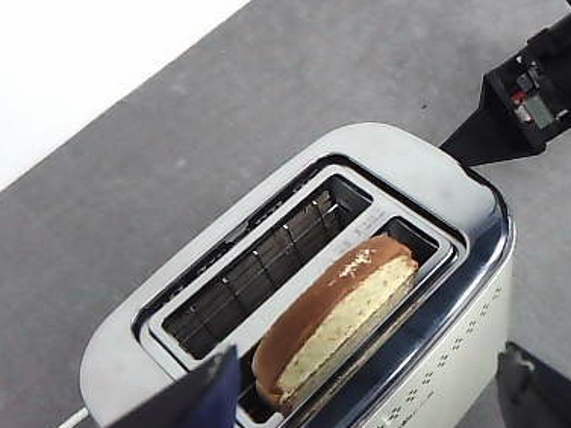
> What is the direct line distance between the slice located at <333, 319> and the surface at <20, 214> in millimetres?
494 millimeters
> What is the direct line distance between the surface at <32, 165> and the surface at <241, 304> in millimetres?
421 millimeters
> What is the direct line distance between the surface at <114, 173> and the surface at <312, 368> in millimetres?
450 millimeters
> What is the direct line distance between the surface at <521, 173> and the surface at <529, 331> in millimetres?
163 millimeters
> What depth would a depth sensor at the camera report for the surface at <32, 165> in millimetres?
768 millimeters
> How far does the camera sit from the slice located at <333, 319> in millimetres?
327 millimeters
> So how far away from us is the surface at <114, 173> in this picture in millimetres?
730 millimeters
